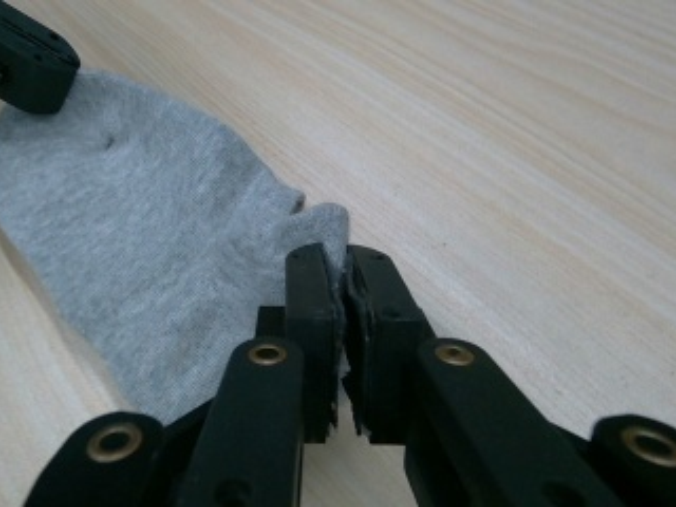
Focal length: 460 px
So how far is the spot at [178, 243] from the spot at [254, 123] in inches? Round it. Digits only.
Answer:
3
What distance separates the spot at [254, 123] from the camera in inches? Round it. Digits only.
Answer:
7
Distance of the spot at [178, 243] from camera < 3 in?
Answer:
No
